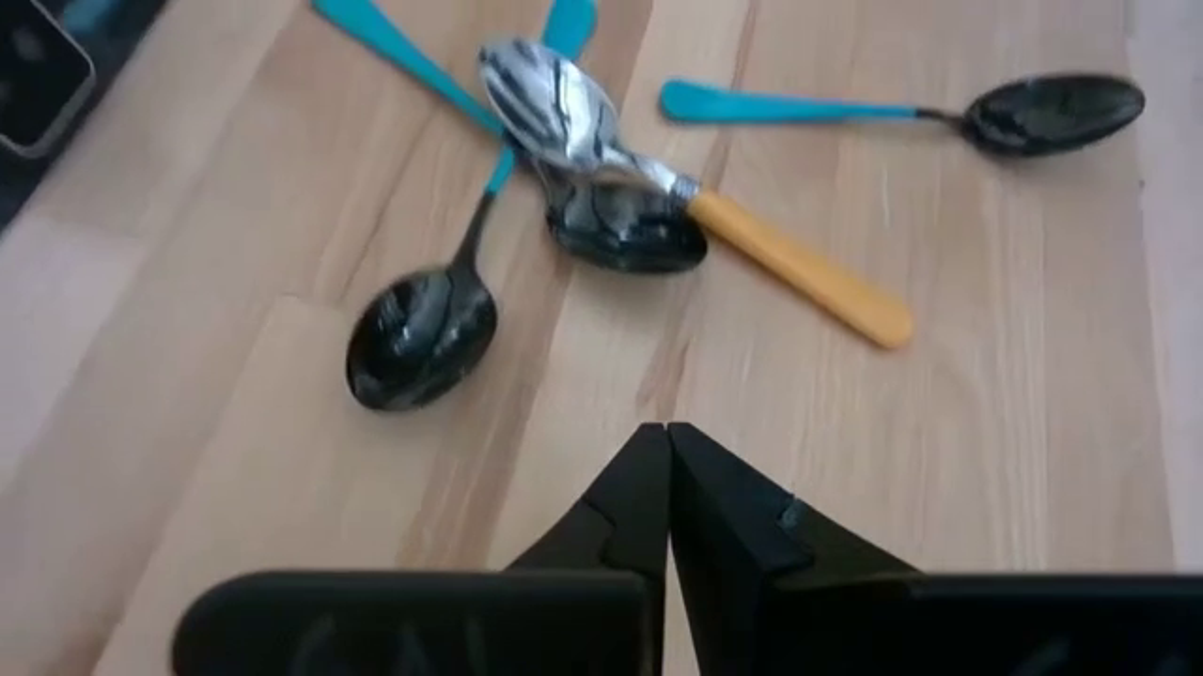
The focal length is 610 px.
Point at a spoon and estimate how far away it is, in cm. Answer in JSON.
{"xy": [1042, 115], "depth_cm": 25.3}
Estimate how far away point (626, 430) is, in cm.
20.4
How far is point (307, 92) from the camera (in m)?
0.234
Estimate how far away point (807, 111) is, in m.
0.258
